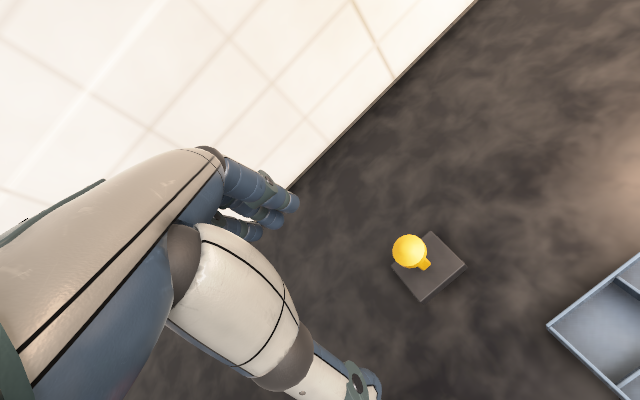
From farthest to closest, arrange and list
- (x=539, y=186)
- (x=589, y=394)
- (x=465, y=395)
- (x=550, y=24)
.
(x=550, y=24)
(x=539, y=186)
(x=465, y=395)
(x=589, y=394)

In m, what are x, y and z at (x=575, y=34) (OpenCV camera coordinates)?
(0.343, -0.222, 0.418)

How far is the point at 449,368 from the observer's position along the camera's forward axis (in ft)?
1.11

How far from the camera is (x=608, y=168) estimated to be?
33.6 centimetres

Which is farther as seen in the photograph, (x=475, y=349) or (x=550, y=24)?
(x=550, y=24)

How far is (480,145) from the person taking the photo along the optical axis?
427mm

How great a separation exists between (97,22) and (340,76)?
1.028 feet

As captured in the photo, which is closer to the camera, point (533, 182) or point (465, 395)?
point (465, 395)

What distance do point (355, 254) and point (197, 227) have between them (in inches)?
15.62

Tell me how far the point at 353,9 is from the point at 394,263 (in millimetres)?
355

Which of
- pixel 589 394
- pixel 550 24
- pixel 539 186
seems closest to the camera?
pixel 589 394

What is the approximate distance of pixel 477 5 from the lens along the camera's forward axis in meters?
0.54

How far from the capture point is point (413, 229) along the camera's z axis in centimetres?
43.0

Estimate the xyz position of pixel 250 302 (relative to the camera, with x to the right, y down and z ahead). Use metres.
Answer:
(-0.018, 0.027, 0.082)

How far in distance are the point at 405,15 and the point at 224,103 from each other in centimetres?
30.7

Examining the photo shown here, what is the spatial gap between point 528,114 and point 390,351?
35.3 centimetres

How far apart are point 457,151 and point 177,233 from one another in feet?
1.44

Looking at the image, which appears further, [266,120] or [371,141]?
[371,141]

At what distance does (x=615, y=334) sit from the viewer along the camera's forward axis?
27.8cm

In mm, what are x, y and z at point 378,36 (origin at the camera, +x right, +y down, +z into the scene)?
(90, -252, 480)

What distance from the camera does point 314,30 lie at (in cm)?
43.1

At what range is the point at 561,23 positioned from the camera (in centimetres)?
43.6

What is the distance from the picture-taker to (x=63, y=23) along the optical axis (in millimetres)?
314
